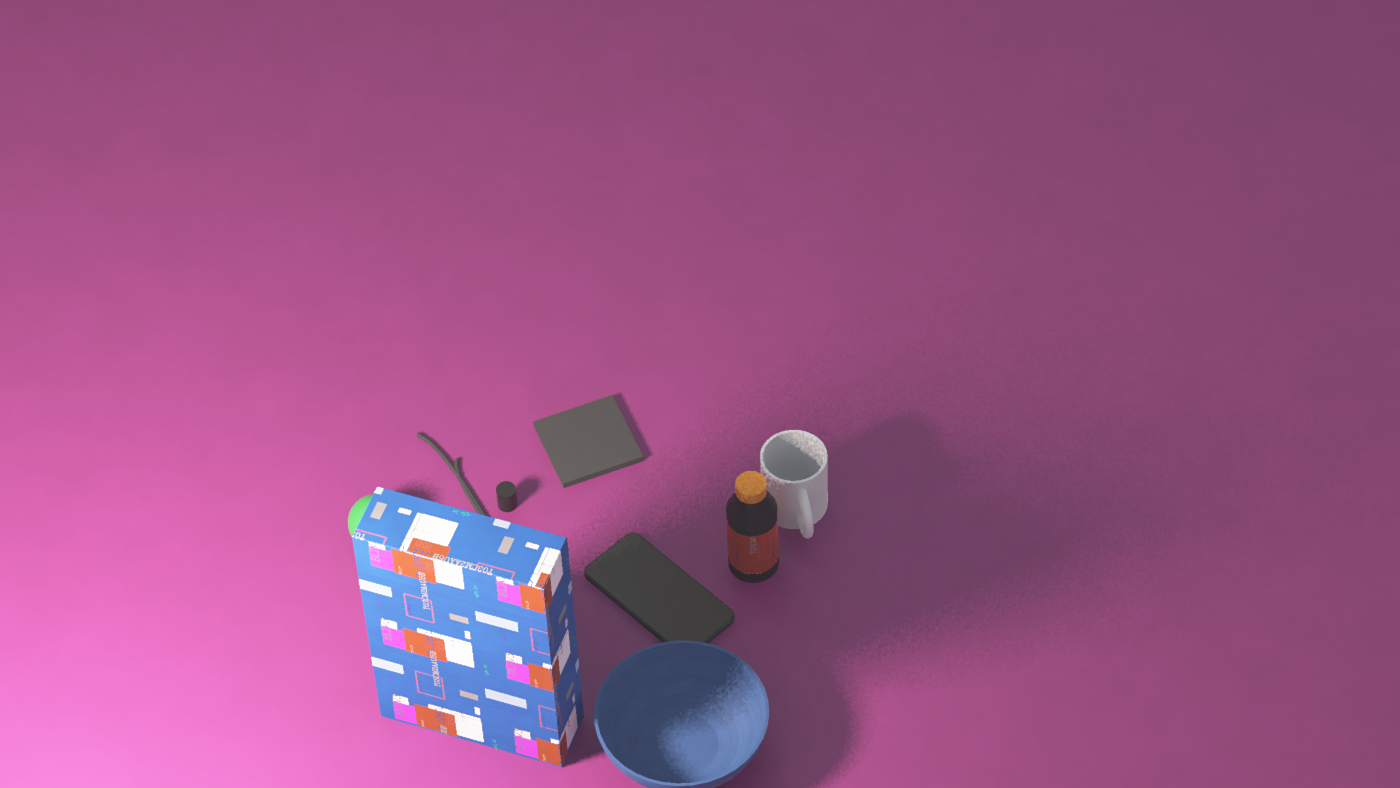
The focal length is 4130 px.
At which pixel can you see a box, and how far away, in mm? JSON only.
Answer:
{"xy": [470, 625], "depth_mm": 3792}

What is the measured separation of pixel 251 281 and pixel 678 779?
77.5 centimetres

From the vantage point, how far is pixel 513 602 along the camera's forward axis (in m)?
3.74

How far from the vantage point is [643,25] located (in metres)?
4.53

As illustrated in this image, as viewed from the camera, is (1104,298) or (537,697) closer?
(537,697)

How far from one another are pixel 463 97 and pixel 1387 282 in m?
1.01

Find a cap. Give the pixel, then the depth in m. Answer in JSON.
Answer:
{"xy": [506, 496], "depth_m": 4.102}

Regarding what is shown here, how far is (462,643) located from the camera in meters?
3.82

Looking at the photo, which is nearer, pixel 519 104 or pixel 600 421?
pixel 600 421

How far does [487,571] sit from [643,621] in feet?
1.12

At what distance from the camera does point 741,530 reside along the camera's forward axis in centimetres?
399.4

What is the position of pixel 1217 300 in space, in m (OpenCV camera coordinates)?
(0.534, -0.096, 4.264)

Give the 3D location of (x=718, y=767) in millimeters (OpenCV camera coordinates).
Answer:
(18, 354, 3918)

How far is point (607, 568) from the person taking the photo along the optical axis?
13.335 ft

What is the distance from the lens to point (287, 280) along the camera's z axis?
4.32m

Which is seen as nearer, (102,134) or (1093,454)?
(1093,454)

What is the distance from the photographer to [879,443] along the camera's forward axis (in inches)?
163.83

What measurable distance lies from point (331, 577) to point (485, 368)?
0.30 metres

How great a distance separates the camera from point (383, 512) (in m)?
3.76
